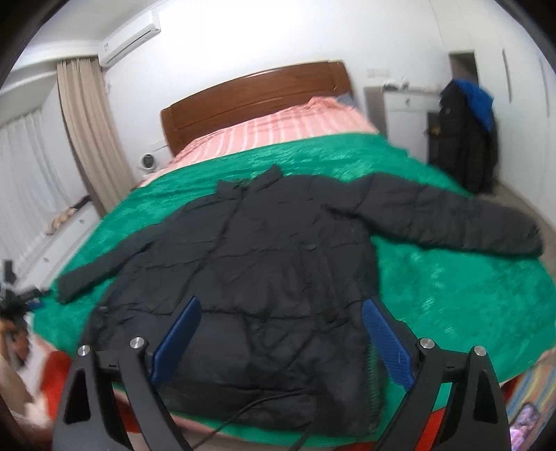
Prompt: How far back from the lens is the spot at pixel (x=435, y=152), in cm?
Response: 137.0 centimeters

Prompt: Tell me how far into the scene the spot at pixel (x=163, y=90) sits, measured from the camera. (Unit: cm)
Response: 157.9 centimeters

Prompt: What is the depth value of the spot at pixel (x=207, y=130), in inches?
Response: 69.5 inches

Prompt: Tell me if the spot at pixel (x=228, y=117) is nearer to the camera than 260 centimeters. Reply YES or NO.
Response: YES

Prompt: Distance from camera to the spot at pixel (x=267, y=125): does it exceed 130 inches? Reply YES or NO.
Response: NO

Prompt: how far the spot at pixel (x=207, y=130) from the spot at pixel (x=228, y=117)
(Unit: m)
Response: 0.249 meters

